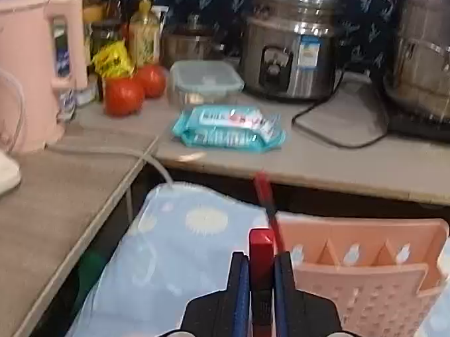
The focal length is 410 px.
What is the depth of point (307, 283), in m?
0.322
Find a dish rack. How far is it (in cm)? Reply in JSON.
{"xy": [383, 278], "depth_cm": 32.4}
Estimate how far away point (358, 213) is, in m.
0.732
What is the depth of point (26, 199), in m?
0.494
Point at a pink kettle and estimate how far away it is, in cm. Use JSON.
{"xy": [14, 30], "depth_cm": 50.8}
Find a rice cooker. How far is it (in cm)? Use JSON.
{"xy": [291, 30], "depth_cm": 86.7}
